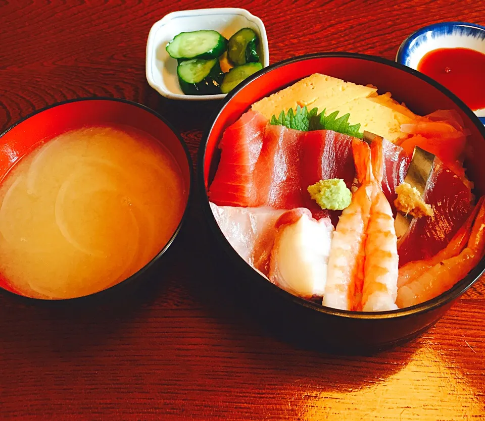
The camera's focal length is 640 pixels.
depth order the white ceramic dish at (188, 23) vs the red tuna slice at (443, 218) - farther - the white ceramic dish
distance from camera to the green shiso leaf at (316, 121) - 37.6 cm
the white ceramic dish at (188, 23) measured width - 8.2 cm
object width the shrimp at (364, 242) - 3.2 cm
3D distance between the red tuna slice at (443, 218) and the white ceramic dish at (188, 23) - 22.0 cm
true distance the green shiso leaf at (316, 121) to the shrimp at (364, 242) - 8.4 cm
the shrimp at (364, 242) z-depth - 33.1 cm
